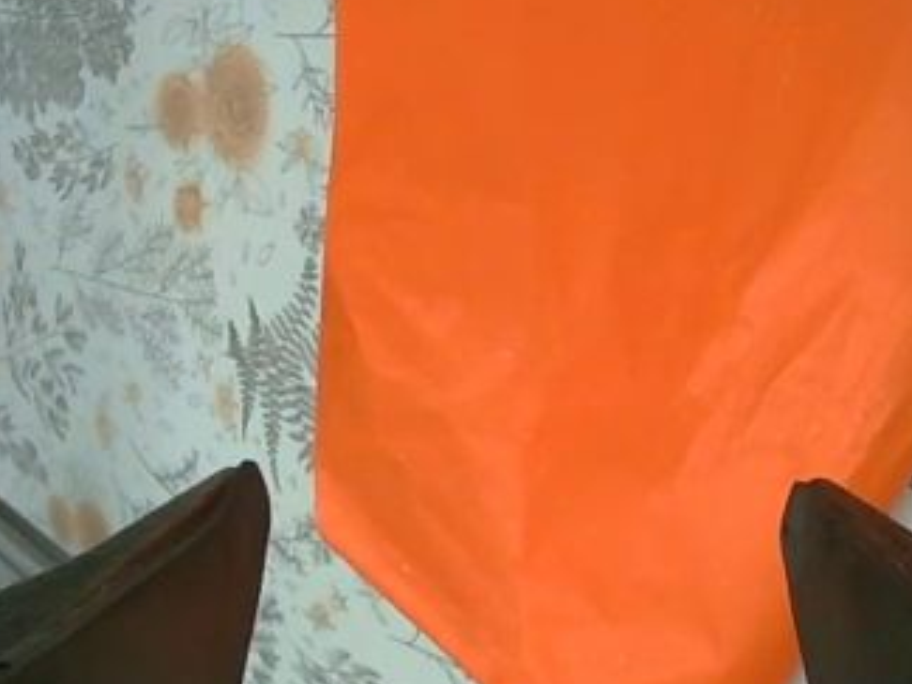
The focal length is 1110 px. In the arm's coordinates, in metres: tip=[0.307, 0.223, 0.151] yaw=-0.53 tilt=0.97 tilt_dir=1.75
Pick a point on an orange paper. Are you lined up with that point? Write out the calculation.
Orange paper: pixel (764, 7)
Going straight down, the gripper lands at: (896, 378)
Offset right in the picture ≈ -0.030 m
Offset up in the picture ≈ 0.074 m
Picture right, in the arm's axes = (cos(yaw), sin(yaw)) = (cos(-0.53), sin(-0.53)) = (0.863, -0.506)
Picture up, in the arm's axes = (-sin(yaw), cos(yaw)) = (0.506, 0.863)
Move = offset right × picture right + offset up × picture up = -0.030 × (0.863, -0.506) + 0.074 × (0.506, 0.863) = (0.012, 0.079) m
New position = tip + move = (0.307, 0.223) + (0.012, 0.079) = (0.319, 0.302) m
Distance to move = √(0.012² + 0.079²) = 0.080 m
Lined up (within 0.02 m)? 0.080 ≥ 0.02, so no
